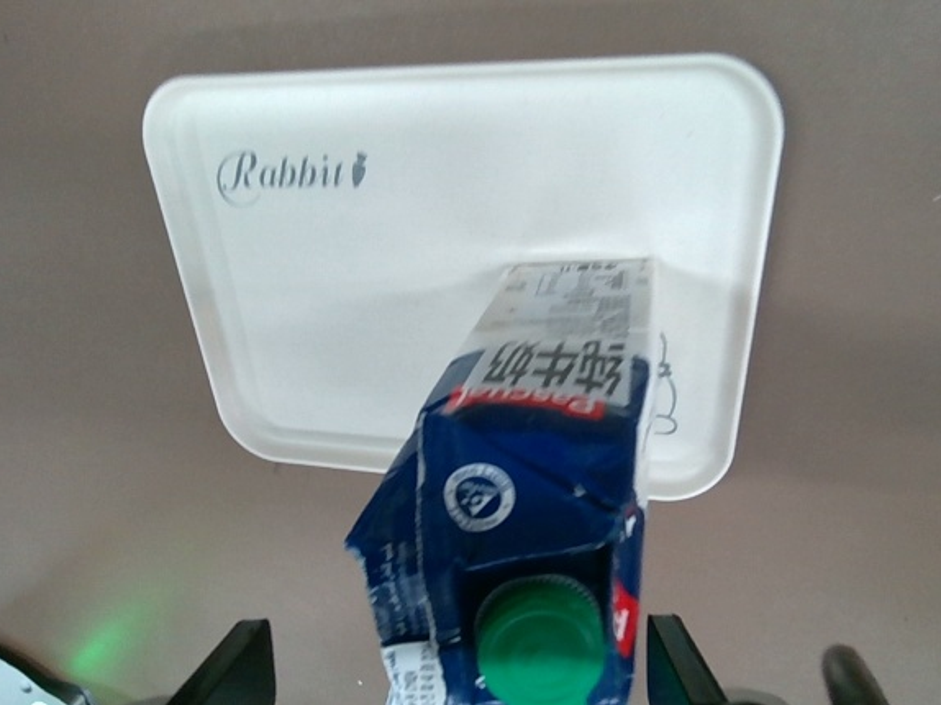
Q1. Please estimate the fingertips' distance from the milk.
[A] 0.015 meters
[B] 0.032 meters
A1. B

